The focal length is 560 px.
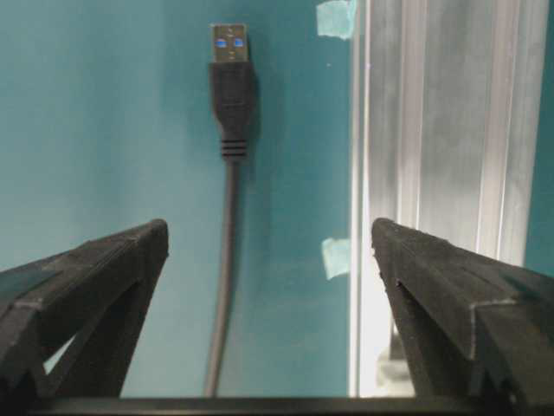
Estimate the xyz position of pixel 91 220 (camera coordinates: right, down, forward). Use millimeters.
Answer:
(-71, 2, 220)

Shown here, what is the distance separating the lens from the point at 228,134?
0.668 feet

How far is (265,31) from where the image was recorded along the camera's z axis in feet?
0.666

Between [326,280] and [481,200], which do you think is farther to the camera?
[326,280]

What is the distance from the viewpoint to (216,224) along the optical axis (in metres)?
0.223

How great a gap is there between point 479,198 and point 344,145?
53 millimetres

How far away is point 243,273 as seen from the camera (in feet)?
0.755

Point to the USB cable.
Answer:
[225, 276]

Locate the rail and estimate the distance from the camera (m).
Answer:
(433,173), 0.195 m

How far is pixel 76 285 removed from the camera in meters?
0.097

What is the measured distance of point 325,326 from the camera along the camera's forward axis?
239mm

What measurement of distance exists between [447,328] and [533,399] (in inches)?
1.18

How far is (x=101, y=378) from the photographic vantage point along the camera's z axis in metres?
0.118

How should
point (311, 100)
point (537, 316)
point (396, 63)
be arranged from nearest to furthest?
point (537, 316) < point (396, 63) < point (311, 100)

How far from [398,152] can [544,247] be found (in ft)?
0.283

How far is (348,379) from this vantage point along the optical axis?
247mm

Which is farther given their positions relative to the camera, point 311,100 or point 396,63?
point 311,100

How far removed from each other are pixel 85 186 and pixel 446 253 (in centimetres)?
14.8

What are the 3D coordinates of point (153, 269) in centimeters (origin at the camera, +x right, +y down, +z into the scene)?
(-3.1, 1.4, 14.7)
